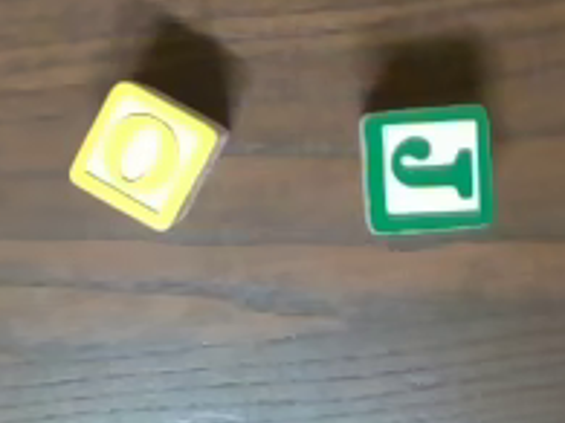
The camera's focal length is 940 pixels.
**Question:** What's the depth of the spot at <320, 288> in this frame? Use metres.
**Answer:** 0.270

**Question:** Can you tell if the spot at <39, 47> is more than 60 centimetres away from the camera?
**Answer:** no

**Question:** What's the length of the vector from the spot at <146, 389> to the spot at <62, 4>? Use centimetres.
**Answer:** 11.5

